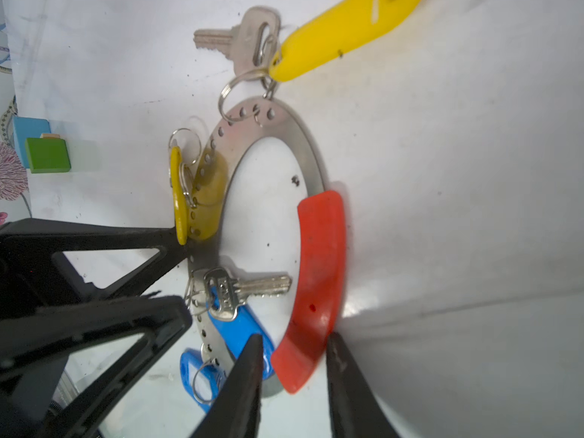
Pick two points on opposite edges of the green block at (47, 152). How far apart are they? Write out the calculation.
Physical span ≈ 3.3 cm
Edges: (47, 138), (48, 172)
Apparent span = √((48 − 47)² + (172 − 138)²) = 34 px
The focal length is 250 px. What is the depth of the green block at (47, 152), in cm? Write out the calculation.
Depth = focal length × physical span / apparent span = 250 × 3.3 / 34 = 24.3 cm
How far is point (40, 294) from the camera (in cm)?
12.5
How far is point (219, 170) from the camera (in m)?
0.123
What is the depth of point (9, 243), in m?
0.114
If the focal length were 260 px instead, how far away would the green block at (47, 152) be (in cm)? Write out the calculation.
Depth = focal length × physical span / apparent span = 260 × 3.3 / 34 = 25.2 cm
